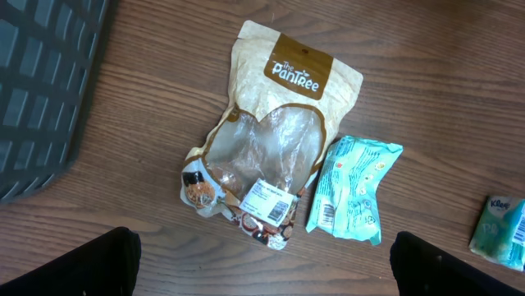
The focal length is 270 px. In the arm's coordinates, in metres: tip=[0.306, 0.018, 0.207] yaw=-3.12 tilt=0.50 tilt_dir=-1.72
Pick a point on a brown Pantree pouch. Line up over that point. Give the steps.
Brown Pantree pouch: at (248, 173)
Where the gripper would land: (245, 187)
Error right in the image ≈ 0.003 m
Error up in the image ≈ 0.015 m
Image right, in the arm's axes = (cos(yaw), sin(yaw)) = (cos(-3.12), sin(-3.12)) = (-1.000, -0.022)
Image up, in the arm's axes = (-sin(yaw), cos(yaw)) = (0.022, -1.000)
Move = error right · image right + error up · image up = 0.003 · (-1.000, -0.022) + 0.015 · (0.022, -1.000) = (-0.003, -0.015) m
Goal = tip + move = (0.306, 0.018) + (-0.003, -0.015) = (0.303, 0.003) m
Distance to move = √((-0.003)² + (-0.015)²) = 0.015 m
Lined up to begin with (within 0.02 m)? 0.015 < 0.02, so yes
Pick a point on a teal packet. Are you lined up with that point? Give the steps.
Teal packet: at (362, 159)
Where the gripper would land: (245, 187)
Error right in the image ≈ 0.125 m
Error up in the image ≈ 0.031 m
Image right, in the arm's axes = (cos(yaw), sin(yaw)) = (cos(-3.12), sin(-3.12)) = (-1.000, -0.022)
Image up, in the arm's axes = (-sin(yaw), cos(yaw)) = (0.022, -1.000)
Move = error right · image right + error up · image up = 0.125 · (-1.000, -0.022) + 0.031 · (0.022, -1.000) = (-0.124, -0.034) m
Goal = tip + move = (0.306, 0.018) + (-0.124, -0.034) = (0.182, -0.016) m
Distance to move = √((-0.124)² + (-0.034)²) = 0.129 m
Lined up (within 0.02 m)? 0.129 ≥ 0.02, so no
